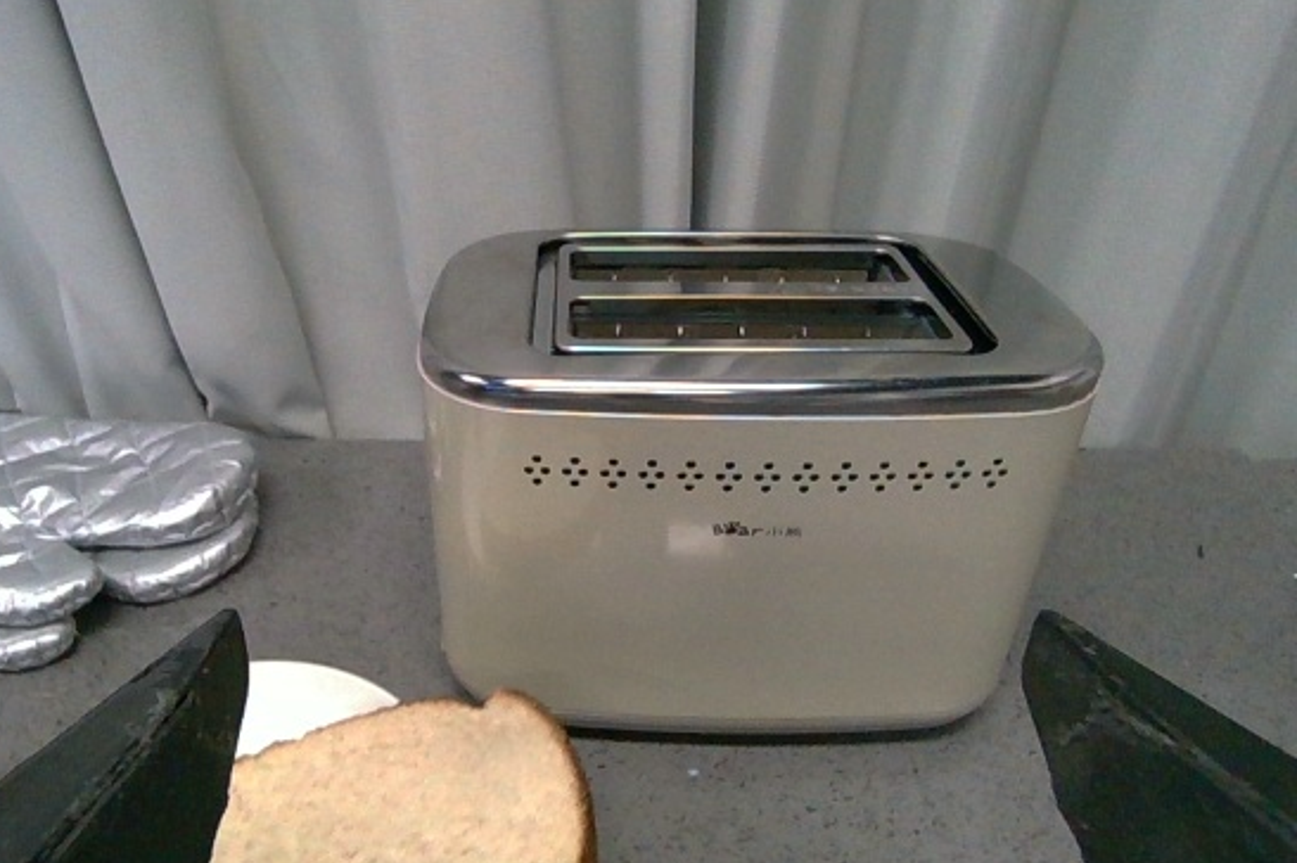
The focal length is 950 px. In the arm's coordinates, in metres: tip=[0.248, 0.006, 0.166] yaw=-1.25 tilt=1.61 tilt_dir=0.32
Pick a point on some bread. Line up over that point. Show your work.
Bread: at (399, 852)
Where the gripper would land: below the picture
Error right in the picture ~ -0.058 m
Error up in the picture ~ 0.118 m
Picture right, in the arm's axes = (cos(yaw), sin(yaw)) = (cos(-1.25), sin(-1.25)) = (0.315, -0.949)
Picture up, in the arm's axes = (-sin(yaw), cos(yaw)) = (0.949, 0.315)
Move = error right * picture right + error up * picture up = -0.058 * (0.315, -0.949) + 0.118 * (0.949, 0.315) = (0.094, 0.092) m
Goal = tip + move = (0.248, 0.006) + (0.094, 0.092) = (0.342, 0.098) m
Length of the move = sqrt(0.094**2 + 0.092**2) = 0.132 m
Lined up to begin with (within 0.02 m)? 0.132 >= 0.02, so no
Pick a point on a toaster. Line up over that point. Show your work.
Toaster: at (752, 487)
Where the gripper would land: below the picture
Error right in the picture ~ 0.062 m
Error up in the picture ~ 0.207 m
Picture right, in the arm's axes = (cos(yaw), sin(yaw)) = (cos(-1.25), sin(-1.25)) = (0.315, -0.949)
Picture up, in the arm's axes = (-sin(yaw), cos(yaw)) = (0.949, 0.315)
Move = error right * picture right + error up * picture up = 0.062 * (0.315, -0.949) + 0.207 * (0.949, 0.315) = (0.216, 0.006) m
Goal = tip + move = (0.248, 0.006) + (0.216, 0.006) = (0.464, 0.012) m
Length of the move = sqrt(0.216**2 + 0.006**2) = 0.216 m
Lined up to begin with (within 0.02 m)? 0.216 >= 0.02, so no
